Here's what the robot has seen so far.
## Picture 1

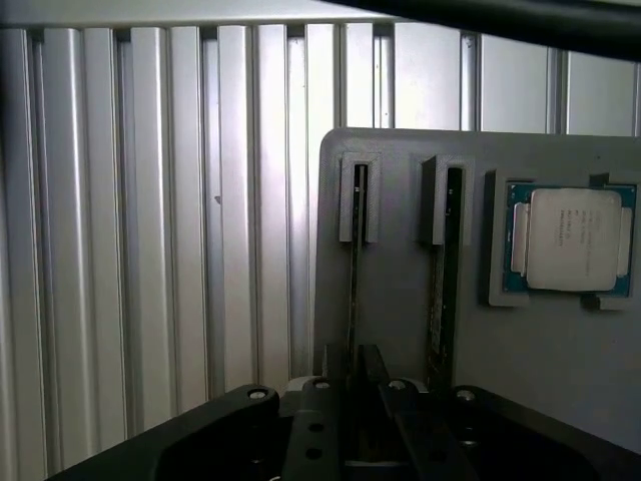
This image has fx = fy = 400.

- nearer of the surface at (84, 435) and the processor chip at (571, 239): The processor chip at (571, 239).
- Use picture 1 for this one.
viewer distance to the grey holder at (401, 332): 0.178 m.
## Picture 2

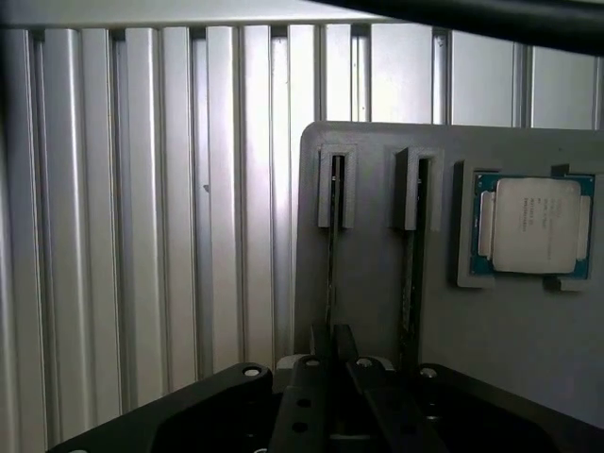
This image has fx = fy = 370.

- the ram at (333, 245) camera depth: 0.173 m.
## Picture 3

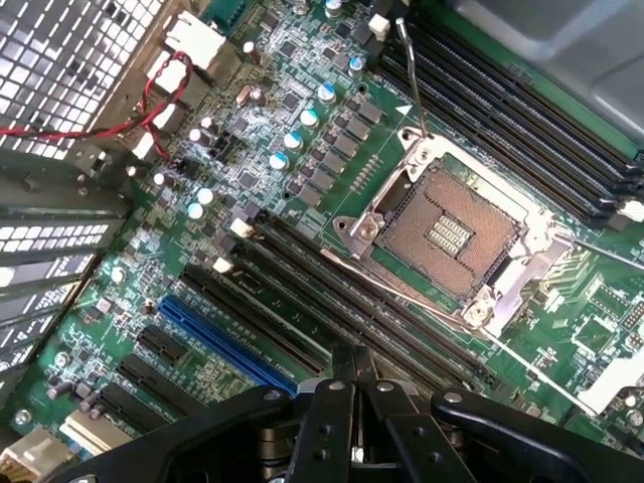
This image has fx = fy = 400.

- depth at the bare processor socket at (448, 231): 0.202 m.
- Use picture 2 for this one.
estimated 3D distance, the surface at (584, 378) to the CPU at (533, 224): 0.086 m.
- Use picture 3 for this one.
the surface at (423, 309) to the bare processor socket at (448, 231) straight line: 0.042 m.
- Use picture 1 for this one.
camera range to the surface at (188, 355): 0.188 m.
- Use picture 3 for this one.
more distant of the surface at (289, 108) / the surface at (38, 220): The surface at (289, 108).
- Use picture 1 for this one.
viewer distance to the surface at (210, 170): 0.184 m.
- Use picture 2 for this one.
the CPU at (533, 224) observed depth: 0.164 m.
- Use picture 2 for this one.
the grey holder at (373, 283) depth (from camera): 0.179 m.
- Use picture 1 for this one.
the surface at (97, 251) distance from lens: 0.186 m.
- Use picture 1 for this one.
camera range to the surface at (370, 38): 0.179 m.
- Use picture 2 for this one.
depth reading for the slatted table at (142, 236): 0.188 m.
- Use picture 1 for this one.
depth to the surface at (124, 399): 0.188 m.
